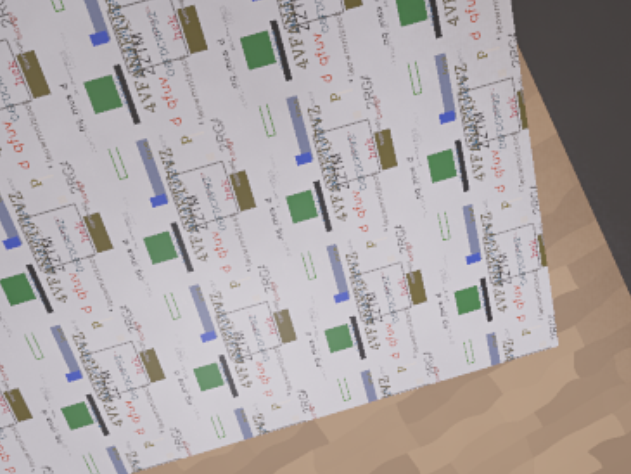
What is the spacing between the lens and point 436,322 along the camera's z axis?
0.24 meters

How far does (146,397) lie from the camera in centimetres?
23.5

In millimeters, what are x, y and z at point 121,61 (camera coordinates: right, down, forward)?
(-75, -67, 214)

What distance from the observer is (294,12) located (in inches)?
8.58

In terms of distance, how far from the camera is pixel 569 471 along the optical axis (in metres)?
0.27

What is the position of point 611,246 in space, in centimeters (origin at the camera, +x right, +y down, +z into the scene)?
(14.1, 0.5, 24.7)

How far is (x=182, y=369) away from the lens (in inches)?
9.25

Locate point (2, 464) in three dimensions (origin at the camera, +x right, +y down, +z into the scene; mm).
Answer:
(-148, 107, 233)

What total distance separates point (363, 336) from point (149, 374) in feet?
0.33

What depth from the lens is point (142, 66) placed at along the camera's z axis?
0.21 m

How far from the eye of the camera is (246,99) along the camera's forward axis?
22.1cm

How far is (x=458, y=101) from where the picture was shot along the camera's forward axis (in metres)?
0.23

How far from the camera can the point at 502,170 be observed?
236 mm
